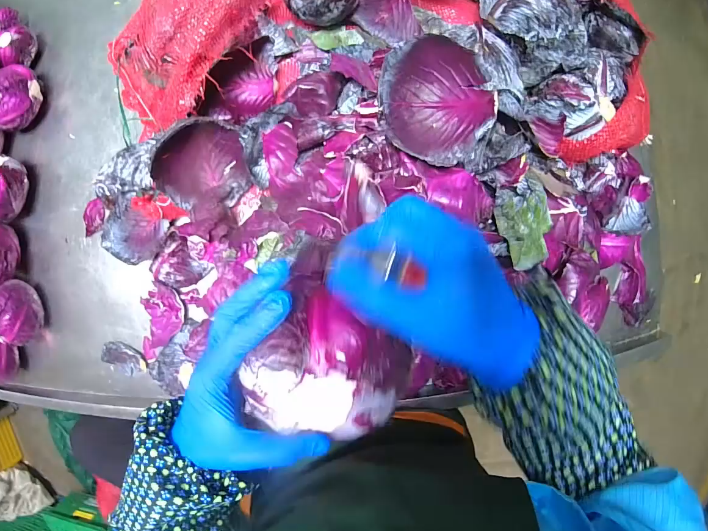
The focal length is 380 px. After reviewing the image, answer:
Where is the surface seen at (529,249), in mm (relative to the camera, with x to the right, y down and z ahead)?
(179, -15, 350)

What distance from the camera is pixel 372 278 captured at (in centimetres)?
19.9

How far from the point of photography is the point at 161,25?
33.8 cm

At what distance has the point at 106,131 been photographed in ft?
1.479

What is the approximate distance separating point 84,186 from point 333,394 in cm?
51.2

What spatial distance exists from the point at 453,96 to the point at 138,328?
0.510 m

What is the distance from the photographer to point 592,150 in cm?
35.9

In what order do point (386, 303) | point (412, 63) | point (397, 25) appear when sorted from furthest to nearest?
point (397, 25), point (412, 63), point (386, 303)

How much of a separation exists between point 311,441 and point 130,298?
0.395 m

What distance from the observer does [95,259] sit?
18.14 inches

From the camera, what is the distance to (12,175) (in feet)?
1.283

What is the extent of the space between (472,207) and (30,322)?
0.654 m

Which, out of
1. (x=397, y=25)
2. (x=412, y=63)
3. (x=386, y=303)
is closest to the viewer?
(x=386, y=303)

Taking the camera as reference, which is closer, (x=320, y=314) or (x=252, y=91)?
(x=320, y=314)

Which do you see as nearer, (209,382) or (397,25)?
(209,382)

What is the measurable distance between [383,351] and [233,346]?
8.5 cm

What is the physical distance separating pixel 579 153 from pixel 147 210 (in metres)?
0.532

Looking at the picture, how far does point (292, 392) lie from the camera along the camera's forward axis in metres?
0.192

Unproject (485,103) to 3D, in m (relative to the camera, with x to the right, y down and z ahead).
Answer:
(0.138, -0.160, 0.339)

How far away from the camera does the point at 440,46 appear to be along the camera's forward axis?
334mm

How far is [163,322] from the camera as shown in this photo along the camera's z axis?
1.506 feet

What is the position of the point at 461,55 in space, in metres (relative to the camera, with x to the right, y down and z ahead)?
(0.119, -0.214, 0.335)

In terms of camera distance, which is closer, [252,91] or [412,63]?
[412,63]
